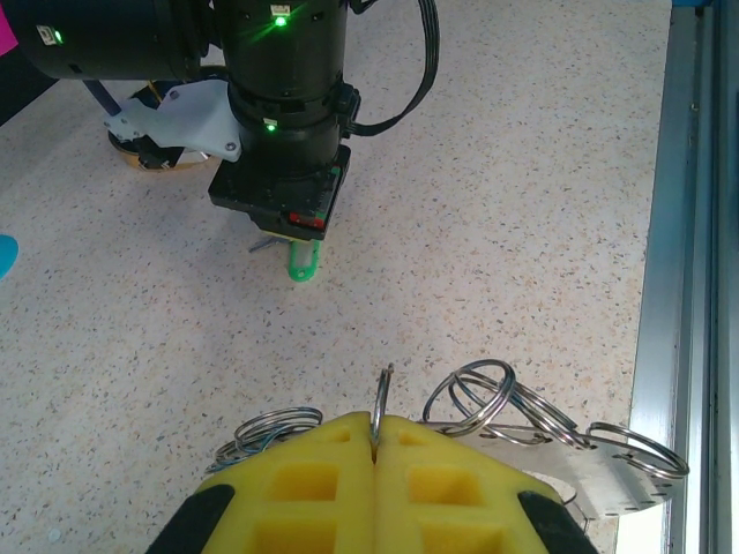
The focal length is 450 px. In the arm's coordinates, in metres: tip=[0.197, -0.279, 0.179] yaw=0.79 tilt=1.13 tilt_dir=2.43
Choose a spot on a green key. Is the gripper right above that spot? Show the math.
Green key: pixel (301, 263)
Where the gripper would land: (424, 545)
Error right in the picture ≈ -0.079 m
Error up in the picture ≈ 0.179 m
Picture right, in the arm's axes = (cos(yaw), sin(yaw)) = (cos(0.79), sin(0.79)) = (0.704, 0.710)
Picture up, in the arm's axes = (-sin(yaw), cos(yaw)) = (-0.710, 0.704)
Move = error right × picture right + error up × picture up = -0.079 × (0.704, 0.710) + 0.179 × (-0.710, 0.704) = (-0.183, 0.070) m
New position = tip + move = (0.197, -0.279) + (-0.183, 0.070) = (0.014, -0.209) m
Length of the move = √((-0.183)² + 0.070²) = 0.196 m
Lined up (within 0.02 m)? 0.196 ≥ 0.02, so no
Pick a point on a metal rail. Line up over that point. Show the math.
Metal rail: pixel (692, 231)
Where the gripper would land: (424, 545)
Error right in the picture ≈ 0.197 m
Error up in the picture ≈ 0.186 m
Picture right, in the arm's axes = (cos(yaw), sin(yaw)) = (cos(0.79), sin(0.79)) = (0.704, 0.710)
Picture up, in the arm's axes = (-sin(yaw), cos(yaw)) = (-0.710, 0.704)
Move = error right × picture right + error up × picture up = 0.197 × (0.704, 0.710) + 0.186 × (-0.710, 0.704) = (0.007, 0.271) m
New position = tip + move = (0.197, -0.279) + (0.007, 0.271) = (0.204, -0.008) m
Length of the move = √(0.007² + 0.271²) = 0.271 m
Lined up before the move (within 0.02 m)? 0.271 ≥ 0.02, so no
